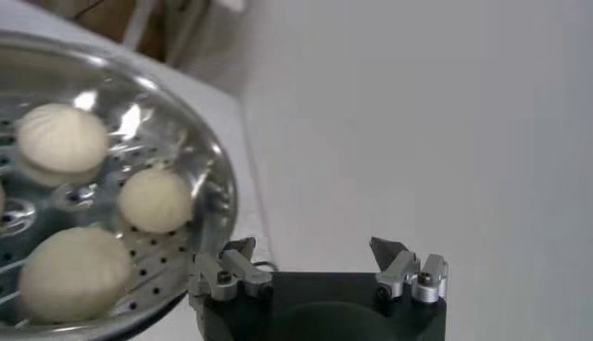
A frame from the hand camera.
**Question:** Tell me if point (206, 59) is farther away than point (502, 32). Reply YES or NO.
**Answer:** YES.

**Question:** How much distance separates the camera from the tray at pixel (199, 182)? Tell me briefly.
**Answer:** Estimated at 15.0 inches.

**Question:** Does point (578, 76) lie beyond 19 inches of the camera? Reply YES or NO.
**Answer:** NO.

